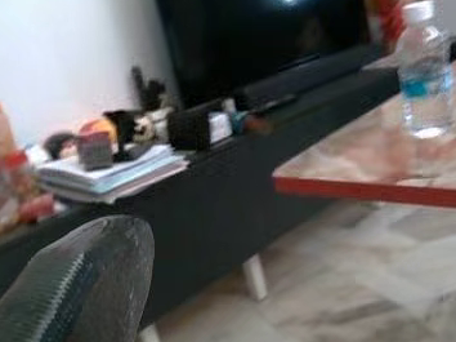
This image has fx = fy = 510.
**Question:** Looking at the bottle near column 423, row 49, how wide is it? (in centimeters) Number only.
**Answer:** 4.9

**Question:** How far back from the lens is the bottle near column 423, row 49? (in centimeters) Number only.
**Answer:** 49.4

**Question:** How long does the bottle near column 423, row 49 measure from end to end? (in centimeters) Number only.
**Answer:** 13.1

